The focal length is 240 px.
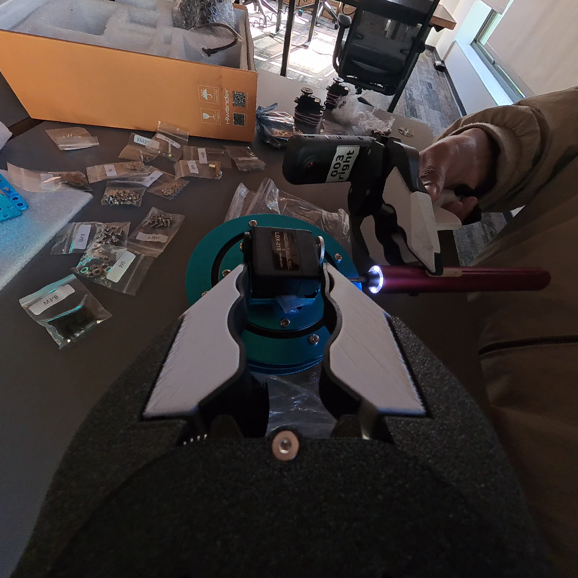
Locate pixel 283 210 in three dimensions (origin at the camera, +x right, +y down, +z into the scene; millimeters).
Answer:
(-8, -101, 311)

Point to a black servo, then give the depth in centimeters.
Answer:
[281,259], 13.9 centimeters

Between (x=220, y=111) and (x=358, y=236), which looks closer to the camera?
(x=358, y=236)

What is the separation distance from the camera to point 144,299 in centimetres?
21.7

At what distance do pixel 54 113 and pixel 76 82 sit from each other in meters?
0.056

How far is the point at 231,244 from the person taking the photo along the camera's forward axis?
0.179 m

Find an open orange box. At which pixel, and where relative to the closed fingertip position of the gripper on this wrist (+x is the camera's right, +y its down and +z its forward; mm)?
[125, 84], offset (-199, -234, 142)

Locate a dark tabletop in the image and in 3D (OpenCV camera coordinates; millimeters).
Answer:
(78, 391), at (-150, 73, 173)

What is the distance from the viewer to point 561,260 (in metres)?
0.228

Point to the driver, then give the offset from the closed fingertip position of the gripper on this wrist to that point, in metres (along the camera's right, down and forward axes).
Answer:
[453, 278], offset (0.121, 0.007, 0.025)

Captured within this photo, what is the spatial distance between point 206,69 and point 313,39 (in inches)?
170.08

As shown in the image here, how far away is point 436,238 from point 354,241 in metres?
0.135

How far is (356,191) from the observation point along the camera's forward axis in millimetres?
265

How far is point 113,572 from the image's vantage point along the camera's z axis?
3.7 centimetres

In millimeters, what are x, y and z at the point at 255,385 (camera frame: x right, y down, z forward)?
(-26, 75, 188)

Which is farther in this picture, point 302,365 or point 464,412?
point 302,365

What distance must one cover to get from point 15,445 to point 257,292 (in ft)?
0.594

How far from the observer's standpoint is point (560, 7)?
2022 millimetres

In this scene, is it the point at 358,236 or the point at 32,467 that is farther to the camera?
the point at 358,236

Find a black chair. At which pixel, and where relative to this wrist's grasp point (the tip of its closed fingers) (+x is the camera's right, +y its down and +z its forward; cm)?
[384, 40], offset (64.7, -166.0, 148.4)

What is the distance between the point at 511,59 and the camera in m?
2.466

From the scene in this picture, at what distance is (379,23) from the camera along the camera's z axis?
1.577m
